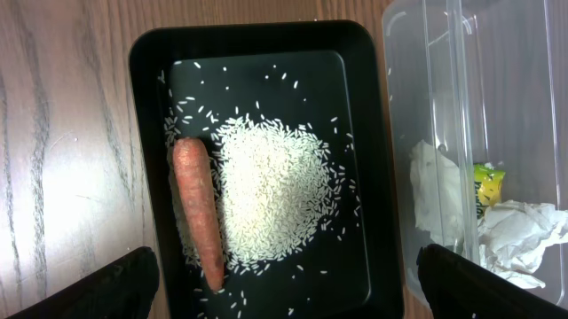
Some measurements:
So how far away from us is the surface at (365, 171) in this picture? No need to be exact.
269 mm
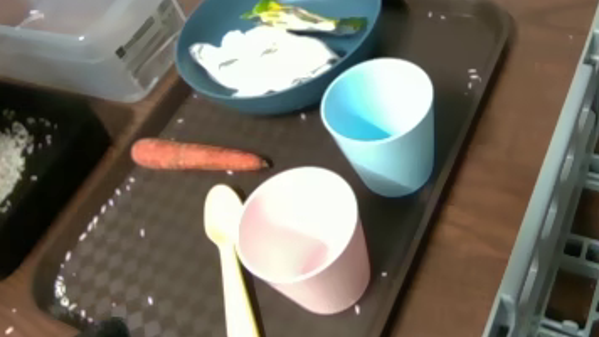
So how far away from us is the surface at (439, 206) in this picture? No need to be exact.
399 mm
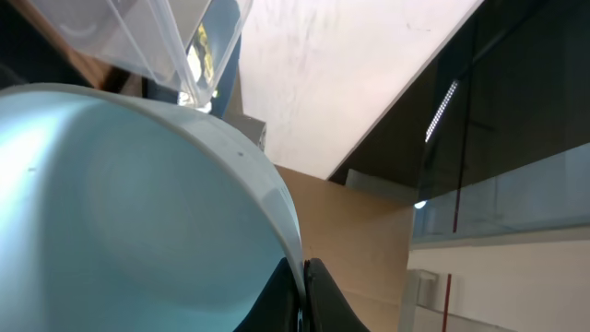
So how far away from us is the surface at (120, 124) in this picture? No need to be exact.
114 mm
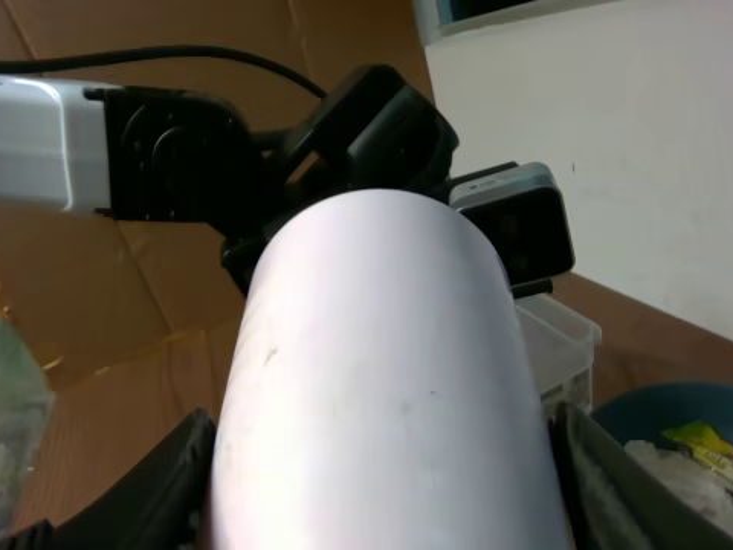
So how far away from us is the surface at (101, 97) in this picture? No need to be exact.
207 mm
